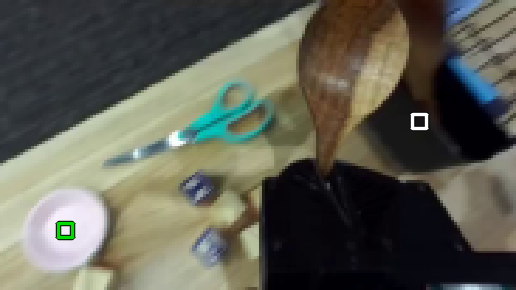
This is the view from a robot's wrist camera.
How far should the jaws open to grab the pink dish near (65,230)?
around 85 mm
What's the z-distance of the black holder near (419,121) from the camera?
around 275 mm
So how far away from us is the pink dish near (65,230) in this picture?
around 309 mm
